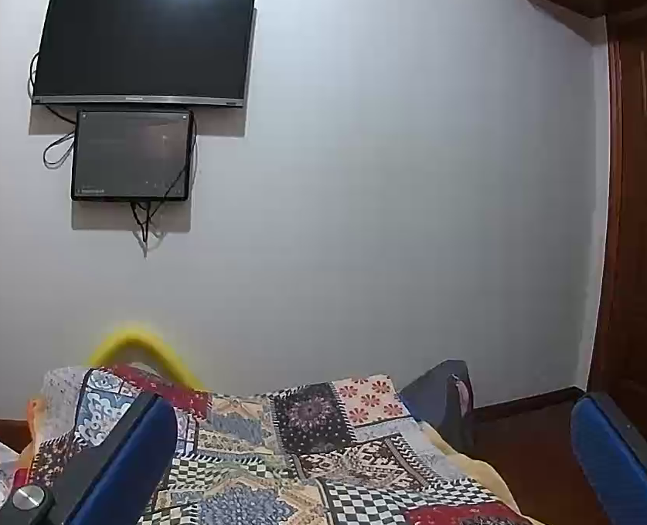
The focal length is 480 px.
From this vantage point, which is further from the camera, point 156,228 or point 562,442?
point 562,442

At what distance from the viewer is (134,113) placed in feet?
4.54

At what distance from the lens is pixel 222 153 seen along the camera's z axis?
1552 mm

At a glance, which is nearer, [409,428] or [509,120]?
[409,428]

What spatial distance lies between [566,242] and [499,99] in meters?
0.76

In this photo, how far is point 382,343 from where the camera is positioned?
1.81 m

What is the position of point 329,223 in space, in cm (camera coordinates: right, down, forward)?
(2.1, -13.9, 169.2)

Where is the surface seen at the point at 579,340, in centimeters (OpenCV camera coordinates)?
(130.2, 40.8, 216.1)

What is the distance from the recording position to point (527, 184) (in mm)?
1931

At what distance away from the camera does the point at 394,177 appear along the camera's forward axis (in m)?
1.74

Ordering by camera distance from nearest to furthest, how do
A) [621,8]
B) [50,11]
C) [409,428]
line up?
[409,428]
[50,11]
[621,8]

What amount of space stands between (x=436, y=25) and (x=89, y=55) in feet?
4.31

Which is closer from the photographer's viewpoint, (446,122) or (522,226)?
(446,122)

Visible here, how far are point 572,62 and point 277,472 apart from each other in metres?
2.20

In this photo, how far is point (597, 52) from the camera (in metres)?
1.95

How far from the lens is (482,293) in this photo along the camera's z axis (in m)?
1.93

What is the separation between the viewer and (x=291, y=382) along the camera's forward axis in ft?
5.65

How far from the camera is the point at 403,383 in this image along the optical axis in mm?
1866

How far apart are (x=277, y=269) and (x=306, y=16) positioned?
92.2 centimetres

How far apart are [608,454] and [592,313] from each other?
238.6cm

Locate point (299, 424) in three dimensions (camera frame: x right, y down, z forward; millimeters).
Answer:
(-54, 332, 939)

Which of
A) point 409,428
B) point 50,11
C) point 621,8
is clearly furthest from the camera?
point 621,8

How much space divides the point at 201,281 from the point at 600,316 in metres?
1.84
